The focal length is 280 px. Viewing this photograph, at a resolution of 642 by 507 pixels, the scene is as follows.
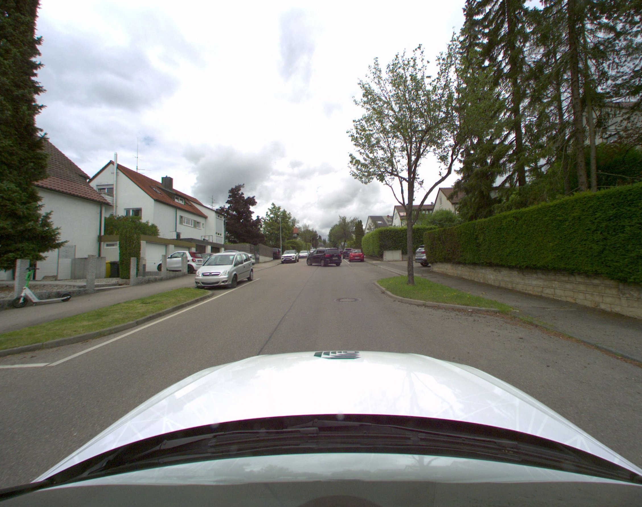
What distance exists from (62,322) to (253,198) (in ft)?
151

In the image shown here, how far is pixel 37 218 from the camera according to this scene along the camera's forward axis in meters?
10.00

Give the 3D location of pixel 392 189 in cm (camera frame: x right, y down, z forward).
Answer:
(265, -235, 1006)

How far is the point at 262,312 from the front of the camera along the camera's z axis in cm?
715

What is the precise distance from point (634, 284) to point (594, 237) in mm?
1044

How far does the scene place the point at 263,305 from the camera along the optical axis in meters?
8.08

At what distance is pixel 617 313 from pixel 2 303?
15127mm

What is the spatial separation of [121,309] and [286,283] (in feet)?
22.0

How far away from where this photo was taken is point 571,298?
652 centimetres

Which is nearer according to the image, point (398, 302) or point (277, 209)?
point (398, 302)

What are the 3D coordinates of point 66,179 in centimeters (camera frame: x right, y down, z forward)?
(-1627, -470, 1834)

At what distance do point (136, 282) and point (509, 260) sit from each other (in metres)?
15.6

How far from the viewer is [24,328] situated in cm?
616

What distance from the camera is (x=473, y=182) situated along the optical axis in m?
11.3

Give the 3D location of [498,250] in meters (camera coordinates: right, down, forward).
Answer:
(5.80, -0.11, 8.75)

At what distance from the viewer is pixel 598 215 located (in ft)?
17.4

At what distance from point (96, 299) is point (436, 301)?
36.0ft

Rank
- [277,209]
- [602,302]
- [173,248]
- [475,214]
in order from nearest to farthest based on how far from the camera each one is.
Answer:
[602,302] < [475,214] < [173,248] < [277,209]

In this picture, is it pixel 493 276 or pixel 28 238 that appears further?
pixel 28 238

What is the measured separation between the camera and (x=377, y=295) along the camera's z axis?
349 inches

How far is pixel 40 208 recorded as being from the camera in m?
10.7

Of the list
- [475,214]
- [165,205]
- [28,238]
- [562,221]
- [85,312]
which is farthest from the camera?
[165,205]

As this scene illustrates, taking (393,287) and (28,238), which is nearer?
(393,287)
